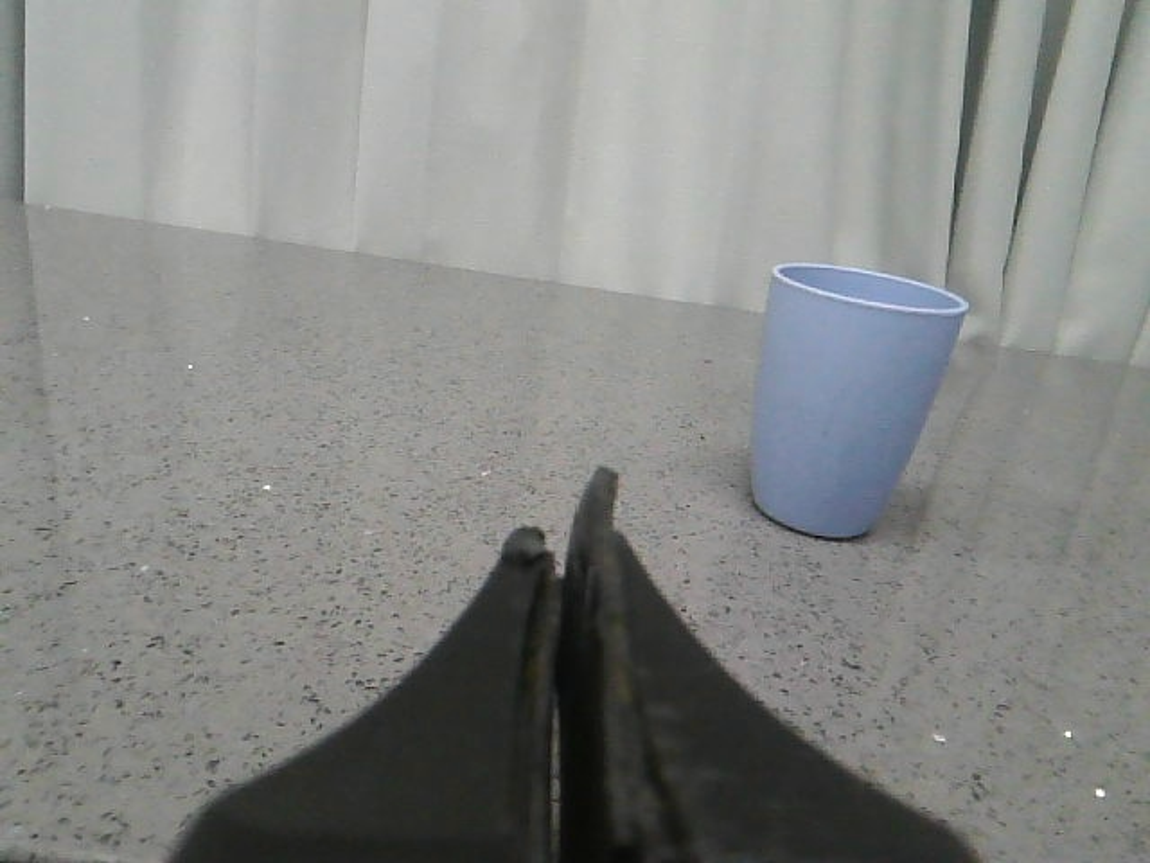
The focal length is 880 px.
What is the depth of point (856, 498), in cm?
36.8
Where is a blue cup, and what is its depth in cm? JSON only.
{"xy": [856, 340], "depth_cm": 33.6}
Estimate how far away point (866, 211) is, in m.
0.751
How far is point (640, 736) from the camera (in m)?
0.072
